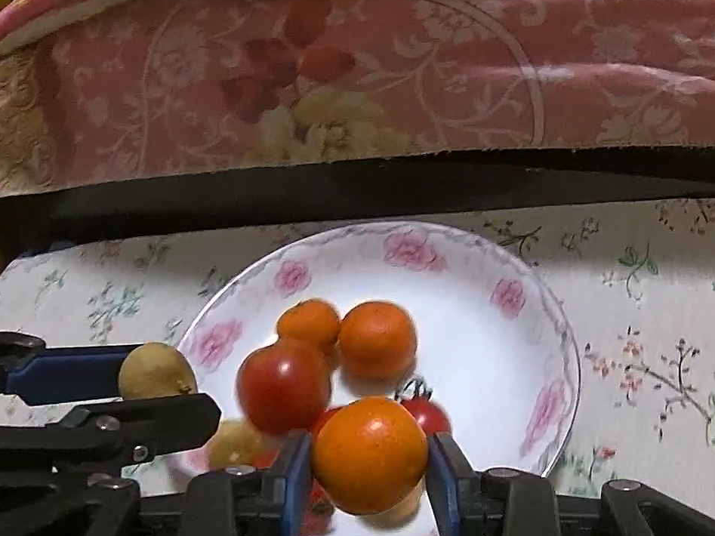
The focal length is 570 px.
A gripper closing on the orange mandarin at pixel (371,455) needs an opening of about 28 millimeters.
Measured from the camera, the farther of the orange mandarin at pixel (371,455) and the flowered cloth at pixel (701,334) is the flowered cloth.
